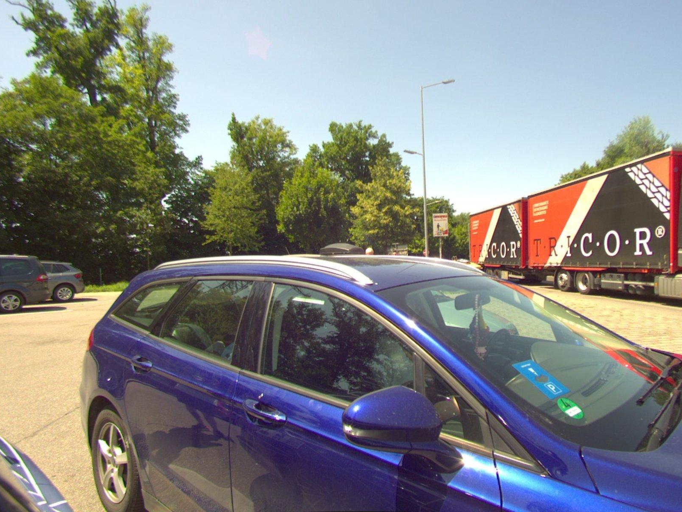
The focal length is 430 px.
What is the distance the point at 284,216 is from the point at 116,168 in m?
12.2

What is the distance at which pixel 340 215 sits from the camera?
36479 millimetres

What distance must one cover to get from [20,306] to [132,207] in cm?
1585

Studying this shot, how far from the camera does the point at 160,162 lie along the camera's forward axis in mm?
36297

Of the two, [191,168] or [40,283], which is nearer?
[40,283]

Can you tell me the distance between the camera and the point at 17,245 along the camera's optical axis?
2501cm

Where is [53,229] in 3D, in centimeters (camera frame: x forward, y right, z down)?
(2536, -1659, -150)

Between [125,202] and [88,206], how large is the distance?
475 cm

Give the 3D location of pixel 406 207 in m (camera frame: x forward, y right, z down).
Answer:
(23.26, 3.60, -2.59)

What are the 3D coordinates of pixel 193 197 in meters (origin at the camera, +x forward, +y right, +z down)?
(39.47, -13.40, -5.17)

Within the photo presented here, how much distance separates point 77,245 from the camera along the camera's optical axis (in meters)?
27.9

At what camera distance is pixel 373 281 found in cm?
257

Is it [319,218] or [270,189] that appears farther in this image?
[270,189]

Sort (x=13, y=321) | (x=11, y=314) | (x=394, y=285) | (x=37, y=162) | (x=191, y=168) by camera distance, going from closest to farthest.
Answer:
(x=394, y=285) < (x=13, y=321) < (x=11, y=314) < (x=37, y=162) < (x=191, y=168)

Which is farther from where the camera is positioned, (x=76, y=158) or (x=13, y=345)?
(x=76, y=158)

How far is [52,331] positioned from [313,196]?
2658cm

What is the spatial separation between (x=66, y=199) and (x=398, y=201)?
20667 millimetres

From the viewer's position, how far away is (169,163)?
37.6 m

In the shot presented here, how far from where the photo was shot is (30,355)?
7.19 meters

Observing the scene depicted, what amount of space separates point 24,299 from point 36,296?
28 centimetres

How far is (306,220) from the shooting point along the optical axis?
3561 centimetres

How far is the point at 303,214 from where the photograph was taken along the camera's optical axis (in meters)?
34.6

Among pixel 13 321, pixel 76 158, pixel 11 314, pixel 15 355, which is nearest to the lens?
pixel 15 355
